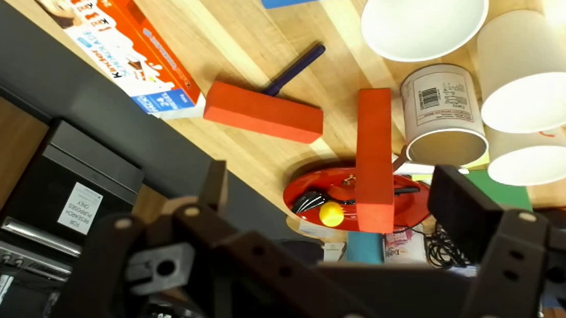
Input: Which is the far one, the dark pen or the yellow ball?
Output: The yellow ball.
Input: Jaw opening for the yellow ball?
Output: About 4.6 cm.
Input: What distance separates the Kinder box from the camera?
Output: About 39.6 cm.
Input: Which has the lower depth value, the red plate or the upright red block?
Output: The upright red block.
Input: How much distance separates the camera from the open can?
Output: About 37.3 cm.
